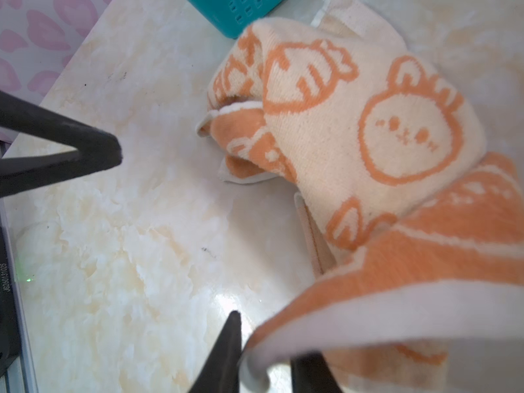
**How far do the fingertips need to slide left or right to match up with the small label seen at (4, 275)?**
Left: 33.9 centimeters

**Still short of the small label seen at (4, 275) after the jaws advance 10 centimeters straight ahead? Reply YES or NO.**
YES

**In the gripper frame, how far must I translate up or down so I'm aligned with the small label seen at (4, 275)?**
Down: 13.1 centimeters

